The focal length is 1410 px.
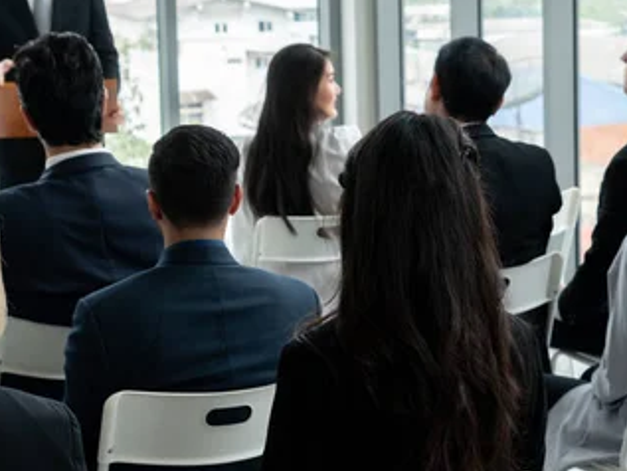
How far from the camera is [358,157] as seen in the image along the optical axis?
2.01 metres

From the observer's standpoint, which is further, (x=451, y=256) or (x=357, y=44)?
(x=357, y=44)

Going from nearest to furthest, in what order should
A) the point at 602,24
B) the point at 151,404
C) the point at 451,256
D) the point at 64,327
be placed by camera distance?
the point at 451,256 → the point at 151,404 → the point at 64,327 → the point at 602,24

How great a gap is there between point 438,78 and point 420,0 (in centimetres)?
317

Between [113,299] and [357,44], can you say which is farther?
[357,44]

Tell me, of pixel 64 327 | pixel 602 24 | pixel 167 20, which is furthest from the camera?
pixel 167 20

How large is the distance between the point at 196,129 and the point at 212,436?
2.15 ft

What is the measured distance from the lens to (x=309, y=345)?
1.98 meters

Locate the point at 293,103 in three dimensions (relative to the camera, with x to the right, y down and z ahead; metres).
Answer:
(-0.06, -0.40, 4.28)

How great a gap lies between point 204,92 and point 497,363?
550 centimetres

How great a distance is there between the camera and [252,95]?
294 inches

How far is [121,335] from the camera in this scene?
2.48m

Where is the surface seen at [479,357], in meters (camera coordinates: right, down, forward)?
(0.23, 0.17, 1.99)

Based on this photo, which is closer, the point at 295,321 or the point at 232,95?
the point at 295,321

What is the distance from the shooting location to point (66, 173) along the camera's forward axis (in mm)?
3282

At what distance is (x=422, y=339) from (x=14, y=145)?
12.5ft

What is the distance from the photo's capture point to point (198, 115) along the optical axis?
740cm

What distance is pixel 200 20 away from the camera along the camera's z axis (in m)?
7.29

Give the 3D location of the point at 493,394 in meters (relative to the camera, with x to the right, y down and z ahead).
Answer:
(0.25, 0.22, 2.01)

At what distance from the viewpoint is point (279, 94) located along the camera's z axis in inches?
169

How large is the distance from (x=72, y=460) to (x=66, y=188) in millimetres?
1456

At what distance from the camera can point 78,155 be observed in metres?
3.30

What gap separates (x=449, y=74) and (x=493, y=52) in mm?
137
